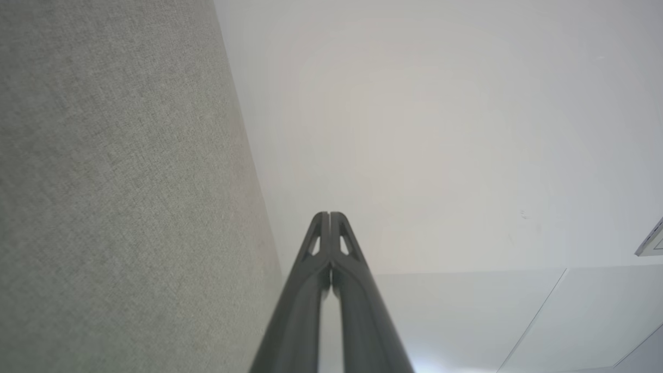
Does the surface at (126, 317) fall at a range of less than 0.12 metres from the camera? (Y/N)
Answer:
N
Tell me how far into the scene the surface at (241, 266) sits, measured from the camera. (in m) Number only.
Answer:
0.351
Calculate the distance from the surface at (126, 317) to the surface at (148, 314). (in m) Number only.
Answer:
0.019
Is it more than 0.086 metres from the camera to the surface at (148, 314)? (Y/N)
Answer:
Y
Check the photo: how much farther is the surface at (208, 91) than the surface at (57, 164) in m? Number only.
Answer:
0.148
